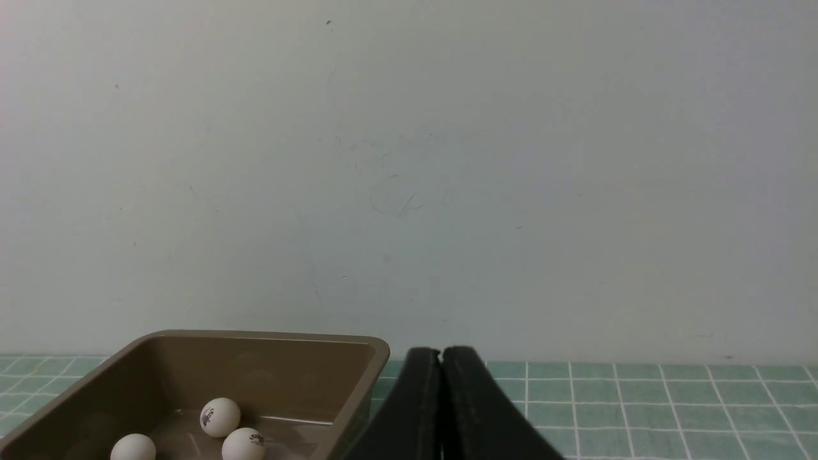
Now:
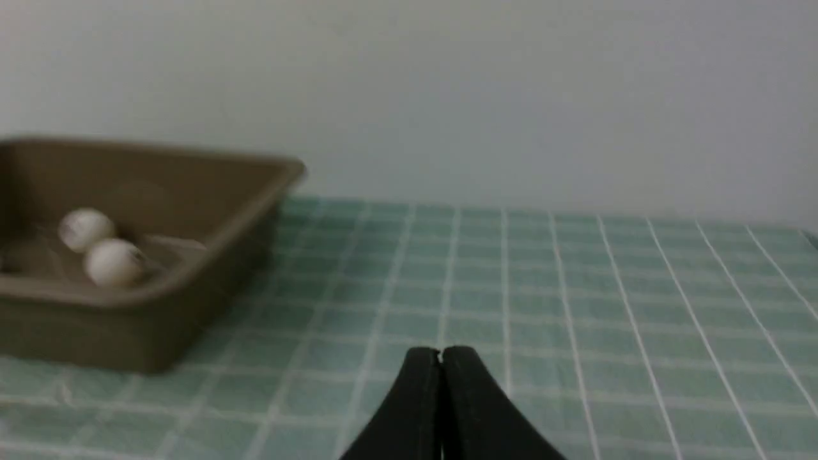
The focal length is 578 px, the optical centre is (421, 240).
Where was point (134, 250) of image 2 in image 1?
[256, 434]
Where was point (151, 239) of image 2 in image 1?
[269, 417]
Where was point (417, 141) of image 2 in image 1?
[484, 310]
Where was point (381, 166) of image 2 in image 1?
[455, 332]
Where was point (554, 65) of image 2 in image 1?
[596, 241]
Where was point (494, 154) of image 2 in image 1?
[554, 316]
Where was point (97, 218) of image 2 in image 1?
[229, 407]
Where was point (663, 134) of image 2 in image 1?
[706, 290]
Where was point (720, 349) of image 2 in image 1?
out of view
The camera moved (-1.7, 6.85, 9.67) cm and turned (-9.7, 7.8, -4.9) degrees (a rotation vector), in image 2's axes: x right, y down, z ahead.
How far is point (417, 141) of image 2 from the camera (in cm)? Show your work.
Same point in image 1: (484, 310)
Lens distortion: small
Corrected for the turn = (484, 310) rotated by (9.7, -7.8, 4.9) degrees = (403, 213)
Disparity in y = 213 - 141 = 72 px
Pixels from centre = 213 - 240 = -27 px
Depth = (focal length * move down - pixels from centre * move ahead) / disparity = (578 * 6.85 - (-27) * 9.67) / 72 = (3959.3 - (-261.09)) / 72 = 4220.39 / 72 = 58.6 cm
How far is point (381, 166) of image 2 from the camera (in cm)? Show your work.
Same point in image 1: (455, 332)
Lens distortion: small
Corrected for the turn = (455, 332) rotated by (9.7, -7.8, 4.9) degrees = (372, 233)
Disparity in y = 233 - 166 = 67 px
Pixels from centre = 233 - 240 = -7 px
Depth = (focal length * move down - pixels from centre * move ahead) / disparity = (578 * 6.85 - (-7) * 9.67) / 67 = (3959.3 - (-67.69)) / 67 = 4026.99 / 67 = 60.1 cm
